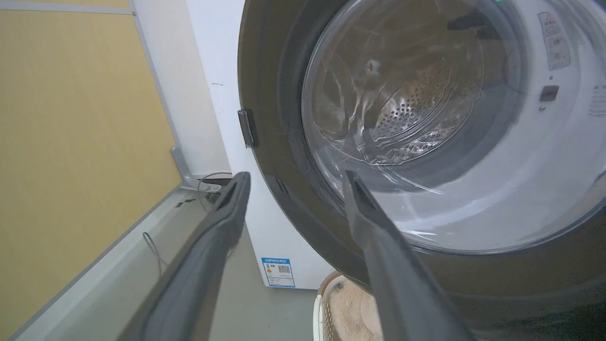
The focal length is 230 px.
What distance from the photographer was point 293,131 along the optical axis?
0.370 metres

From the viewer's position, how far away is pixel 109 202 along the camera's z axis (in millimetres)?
745

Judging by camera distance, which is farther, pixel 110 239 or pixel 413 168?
pixel 110 239

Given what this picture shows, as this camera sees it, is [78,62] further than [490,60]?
Yes

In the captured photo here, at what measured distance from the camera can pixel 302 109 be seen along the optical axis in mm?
368

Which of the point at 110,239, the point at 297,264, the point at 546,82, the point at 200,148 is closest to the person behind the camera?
the point at 546,82

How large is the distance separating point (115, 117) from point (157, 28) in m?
0.363

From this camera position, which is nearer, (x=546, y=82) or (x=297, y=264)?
(x=546, y=82)

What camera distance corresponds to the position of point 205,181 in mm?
1131

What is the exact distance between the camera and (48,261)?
0.577 metres

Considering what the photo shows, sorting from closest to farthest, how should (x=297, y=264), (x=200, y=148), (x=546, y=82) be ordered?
(x=546, y=82) < (x=297, y=264) < (x=200, y=148)

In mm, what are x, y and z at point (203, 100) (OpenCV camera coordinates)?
(-395, -260, 945)

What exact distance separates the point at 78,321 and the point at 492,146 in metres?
1.063

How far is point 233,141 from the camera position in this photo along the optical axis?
0.403 m

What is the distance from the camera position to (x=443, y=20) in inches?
11.74

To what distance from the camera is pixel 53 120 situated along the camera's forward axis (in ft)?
1.921

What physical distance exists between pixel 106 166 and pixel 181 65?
1.474 feet

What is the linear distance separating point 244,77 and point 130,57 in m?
0.750

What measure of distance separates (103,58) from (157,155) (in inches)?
14.94

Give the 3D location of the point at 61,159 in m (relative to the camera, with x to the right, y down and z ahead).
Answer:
(-0.652, -0.011, 0.608)

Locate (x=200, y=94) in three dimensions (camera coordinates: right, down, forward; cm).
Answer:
(-40.2, -28.2, 93.3)

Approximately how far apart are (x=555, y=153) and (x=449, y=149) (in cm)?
14.8

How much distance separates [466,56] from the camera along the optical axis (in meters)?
0.324
